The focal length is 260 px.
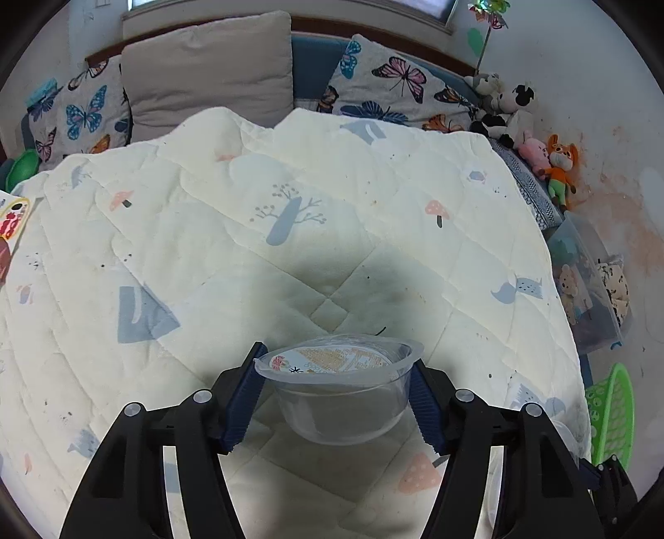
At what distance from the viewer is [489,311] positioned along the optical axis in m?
0.171

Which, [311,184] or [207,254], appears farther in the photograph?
[311,184]

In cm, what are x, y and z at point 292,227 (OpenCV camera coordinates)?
(-2.6, -3.7, 16.8)

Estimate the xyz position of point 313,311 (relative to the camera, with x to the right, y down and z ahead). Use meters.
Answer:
(-0.010, 0.017, 0.143)

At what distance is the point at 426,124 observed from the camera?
747mm

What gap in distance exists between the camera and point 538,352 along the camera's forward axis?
6.39 inches

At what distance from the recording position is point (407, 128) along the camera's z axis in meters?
0.260

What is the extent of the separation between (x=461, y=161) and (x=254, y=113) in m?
0.684

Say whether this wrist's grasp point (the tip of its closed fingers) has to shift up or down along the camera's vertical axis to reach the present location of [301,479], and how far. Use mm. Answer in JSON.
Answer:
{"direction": "down", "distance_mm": 62}

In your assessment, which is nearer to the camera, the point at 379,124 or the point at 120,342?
the point at 120,342

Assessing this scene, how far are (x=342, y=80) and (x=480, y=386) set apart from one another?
0.913 metres

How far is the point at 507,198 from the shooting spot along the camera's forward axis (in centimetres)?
24.3

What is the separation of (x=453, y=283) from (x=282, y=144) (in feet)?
0.632

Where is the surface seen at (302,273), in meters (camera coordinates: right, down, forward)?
(-0.017, -0.006, 0.153)

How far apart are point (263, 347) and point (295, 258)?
0.061 metres

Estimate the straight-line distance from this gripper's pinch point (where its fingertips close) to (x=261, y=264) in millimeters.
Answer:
65

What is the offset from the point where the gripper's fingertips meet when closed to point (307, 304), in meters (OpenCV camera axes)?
(-0.013, -0.022, 0.014)

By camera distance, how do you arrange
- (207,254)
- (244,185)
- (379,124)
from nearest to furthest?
(207,254) → (244,185) → (379,124)

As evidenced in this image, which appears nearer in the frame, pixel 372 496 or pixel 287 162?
pixel 372 496

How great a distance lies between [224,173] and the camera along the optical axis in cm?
18.0

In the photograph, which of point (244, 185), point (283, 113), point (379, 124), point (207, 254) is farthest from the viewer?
point (283, 113)

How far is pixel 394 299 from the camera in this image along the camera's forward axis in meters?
0.158

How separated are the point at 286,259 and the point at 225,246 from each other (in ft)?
0.131

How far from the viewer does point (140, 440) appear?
0.152 feet

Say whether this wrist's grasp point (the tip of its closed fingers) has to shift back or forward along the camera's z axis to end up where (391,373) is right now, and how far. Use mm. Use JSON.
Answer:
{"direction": "back", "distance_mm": 50}

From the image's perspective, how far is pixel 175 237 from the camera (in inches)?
5.76

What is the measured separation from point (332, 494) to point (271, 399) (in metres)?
0.061
